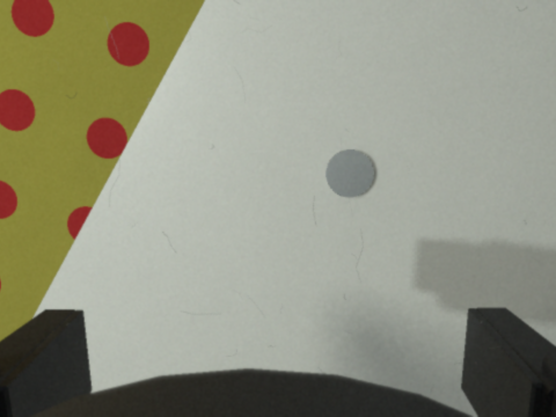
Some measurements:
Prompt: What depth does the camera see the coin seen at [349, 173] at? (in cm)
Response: Around 21.3 cm.

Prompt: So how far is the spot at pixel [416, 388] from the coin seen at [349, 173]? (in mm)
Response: Close to 116 mm.

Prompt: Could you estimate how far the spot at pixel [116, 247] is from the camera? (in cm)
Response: The spot at pixel [116, 247] sits about 22.7 cm away.

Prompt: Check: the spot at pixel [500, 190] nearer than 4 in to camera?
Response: No.

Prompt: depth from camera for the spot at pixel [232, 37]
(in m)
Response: It's 0.207 m away.

